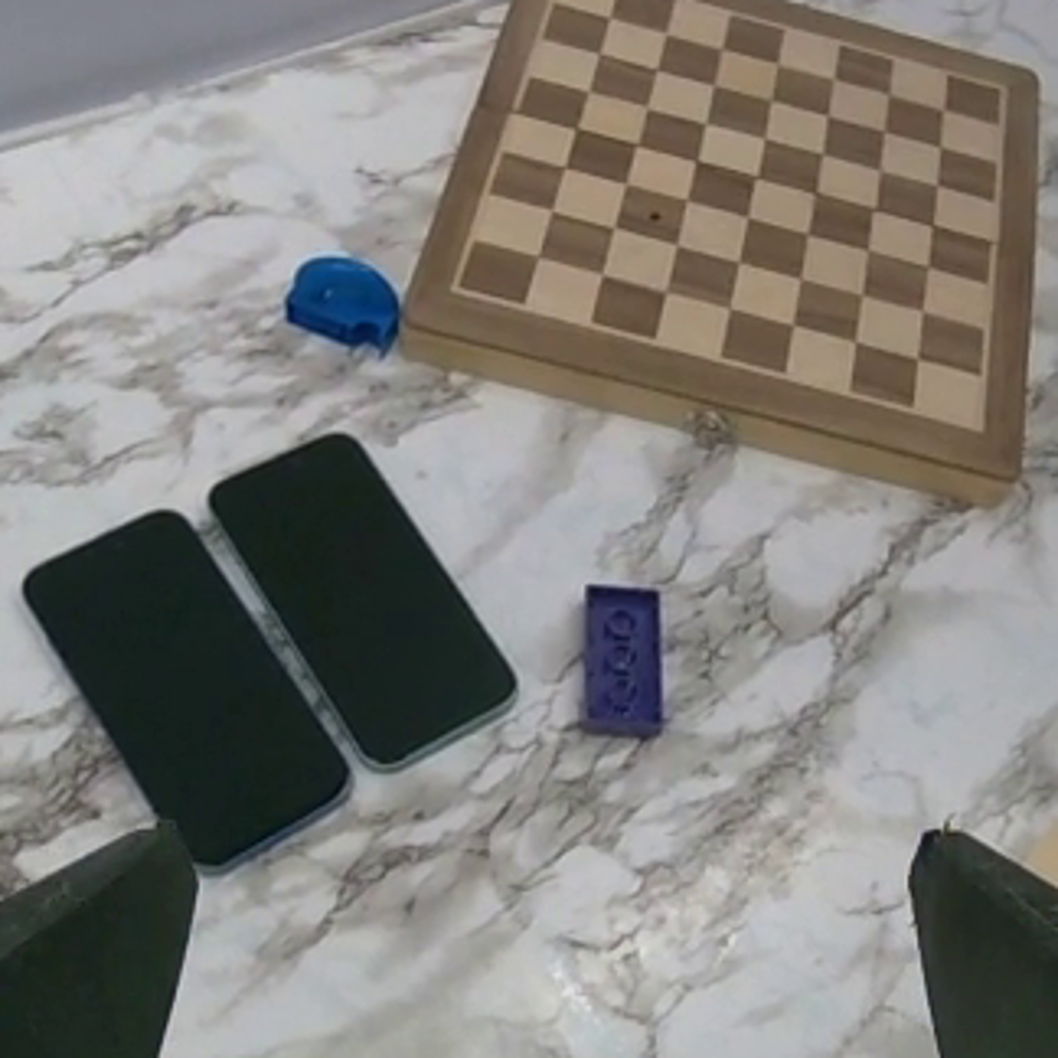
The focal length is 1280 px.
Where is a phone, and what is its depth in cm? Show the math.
Location: (155, 638)
Edge pixels: (110, 736), (263, 637)
Apparent span = sqrt((263 - 110)^2 + (736 - 637)^2) = 182 px
Actual span: about 6.9 cm
Distance = focal length * actual span / apparent span = 1280 * 6.9 / 182 = 48.5 cm
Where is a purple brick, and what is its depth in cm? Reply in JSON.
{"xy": [628, 703], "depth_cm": 51.8}
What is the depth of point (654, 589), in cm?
54.7
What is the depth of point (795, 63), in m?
0.677
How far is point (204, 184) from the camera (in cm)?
61.1
